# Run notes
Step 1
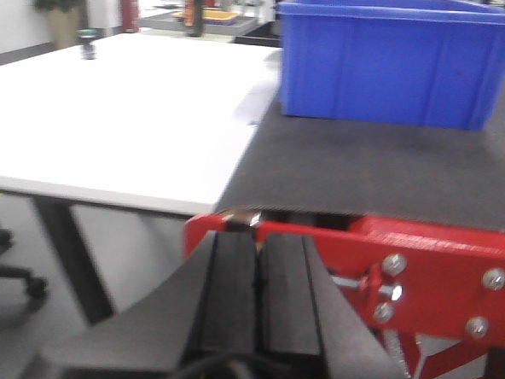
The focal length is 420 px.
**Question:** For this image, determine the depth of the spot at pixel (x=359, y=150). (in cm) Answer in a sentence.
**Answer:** I'd estimate 56.4 cm.

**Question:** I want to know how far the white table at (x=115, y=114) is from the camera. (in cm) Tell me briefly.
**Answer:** Somewhere near 77.8 cm.

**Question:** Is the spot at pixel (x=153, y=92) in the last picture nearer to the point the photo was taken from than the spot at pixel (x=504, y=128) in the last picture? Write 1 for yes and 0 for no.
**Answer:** 0

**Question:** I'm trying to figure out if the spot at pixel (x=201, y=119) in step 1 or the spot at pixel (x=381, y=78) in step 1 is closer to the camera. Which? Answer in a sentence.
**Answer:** The spot at pixel (x=381, y=78) in step 1 is nearer.

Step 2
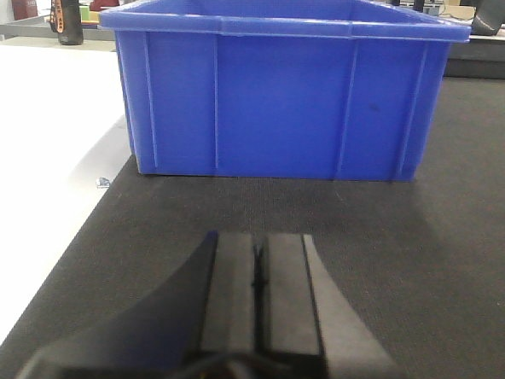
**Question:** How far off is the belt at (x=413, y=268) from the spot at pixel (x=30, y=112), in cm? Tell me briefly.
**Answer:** Estimated: 73.3 cm.

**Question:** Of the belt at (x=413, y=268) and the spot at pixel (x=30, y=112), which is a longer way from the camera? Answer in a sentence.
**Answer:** The more distant is the spot at pixel (x=30, y=112).

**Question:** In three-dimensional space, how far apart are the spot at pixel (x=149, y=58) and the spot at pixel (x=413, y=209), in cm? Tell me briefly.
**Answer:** ~30.1 cm

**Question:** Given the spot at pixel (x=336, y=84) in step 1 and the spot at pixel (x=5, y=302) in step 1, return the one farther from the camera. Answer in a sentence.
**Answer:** The spot at pixel (x=5, y=302) in step 1 is further away.

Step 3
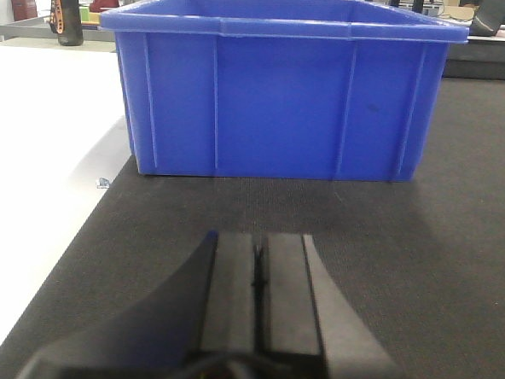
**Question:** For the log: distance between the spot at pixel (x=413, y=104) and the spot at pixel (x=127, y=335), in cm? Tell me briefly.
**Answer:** Around 42.4 cm, point to point.

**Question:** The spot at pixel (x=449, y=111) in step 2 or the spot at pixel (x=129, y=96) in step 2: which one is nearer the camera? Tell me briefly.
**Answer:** The spot at pixel (x=129, y=96) in step 2, I think.

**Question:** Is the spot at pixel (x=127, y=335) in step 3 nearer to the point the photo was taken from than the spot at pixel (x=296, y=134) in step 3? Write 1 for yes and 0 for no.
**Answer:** 1

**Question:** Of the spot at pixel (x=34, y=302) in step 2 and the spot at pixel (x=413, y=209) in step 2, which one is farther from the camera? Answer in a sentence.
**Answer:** It would be the spot at pixel (x=413, y=209) in step 2.

